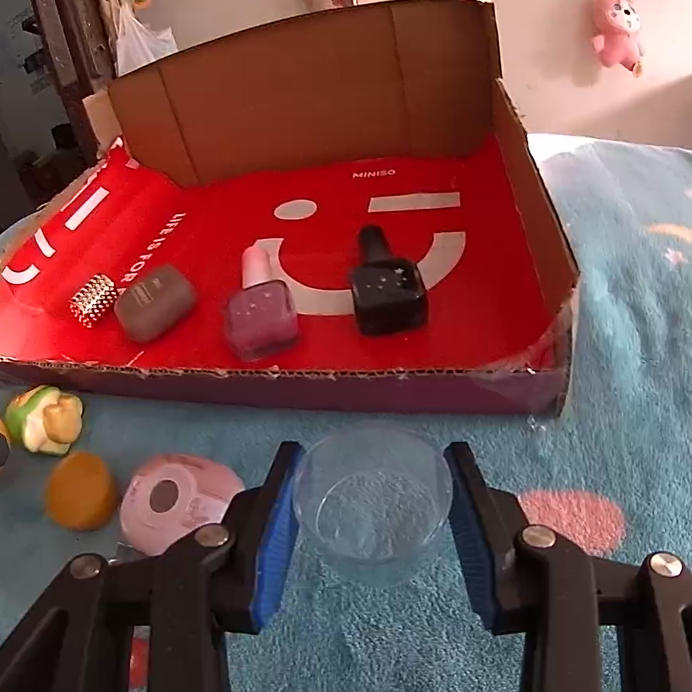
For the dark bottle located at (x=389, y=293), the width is 3.3 centimeters.
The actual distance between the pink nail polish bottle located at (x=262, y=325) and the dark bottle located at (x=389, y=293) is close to 6.1 centimeters.
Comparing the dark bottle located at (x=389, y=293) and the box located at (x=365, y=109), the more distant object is the box.
